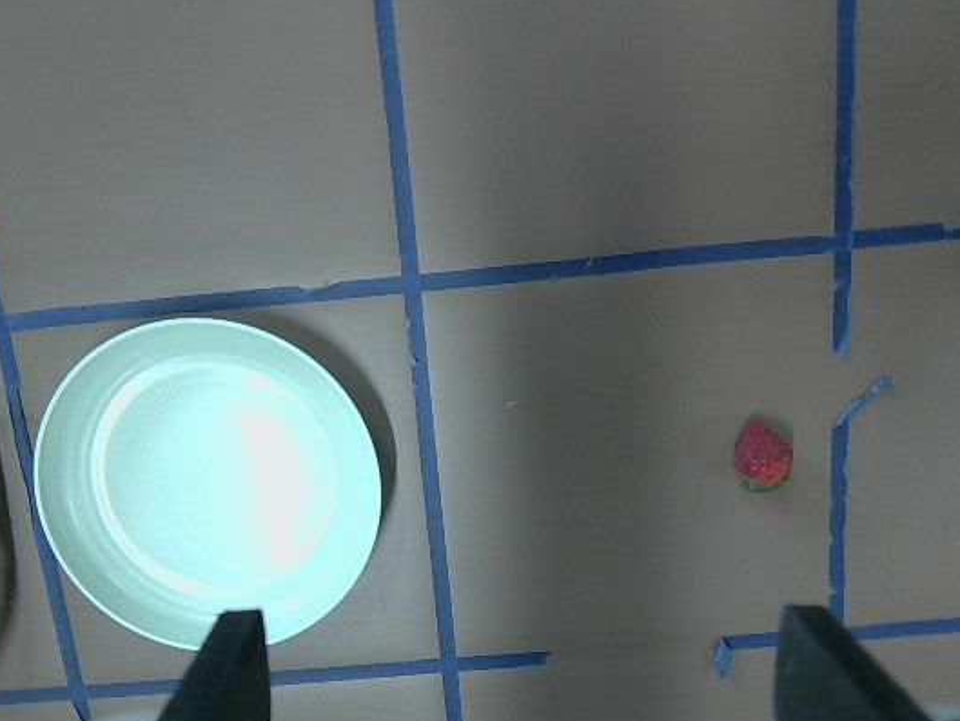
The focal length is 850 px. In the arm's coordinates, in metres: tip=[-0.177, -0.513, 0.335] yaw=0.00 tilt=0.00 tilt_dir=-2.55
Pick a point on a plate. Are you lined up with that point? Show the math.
Plate: at (209, 473)
Going straight down, the gripper lands at: (494, 372)
Offset right in the picture: about -0.166 m
Offset up in the picture: about -0.055 m
Picture right, in the arm's axes = (cos(yaw), sin(yaw)) = (cos(0.00), sin(0.00)) = (1.000, 0.000)
Picture up, in the arm's axes = (-sin(yaw), cos(yaw)) = (0.000, 1.000)
Move = offset right * picture right + offset up * picture up = -0.166 * (1.000, 0.000) + (-0.055) * (0.000, 1.000) = (-0.166, -0.055) m
Target = tip + move = (-0.177, -0.513) + (-0.166, -0.055) = (-0.343, -0.568) m
Length of the move = sqrt((-0.166)^2 + (-0.055)^2) = 0.175 m
Lined up (within 0.02 m)? 0.175 >= 0.02, so no
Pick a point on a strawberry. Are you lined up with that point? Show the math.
Strawberry: at (761, 451)
Going straight down, the gripper lands at: (494, 372)
Offset right in the picture: about 0.147 m
Offset up in the picture: about -0.044 m
Picture right, in the arm's axes = (cos(yaw), sin(yaw)) = (cos(0.00), sin(0.00)) = (1.000, 0.000)
Picture up, in the arm's axes = (-sin(yaw), cos(yaw)) = (0.000, 1.000)
Move = offset right * picture right + offset up * picture up = 0.147 * (1.000, 0.000) + (-0.044) * (0.000, 1.000) = (0.147, -0.044) m
Target = tip + move = (-0.177, -0.513) + (0.147, -0.044) = (-0.030, -0.557) m
Length of the move = sqrt(0.147^2 + (-0.044)^2) = 0.153 m
Lined up (within 0.02 m)? 0.153 >= 0.02, so no
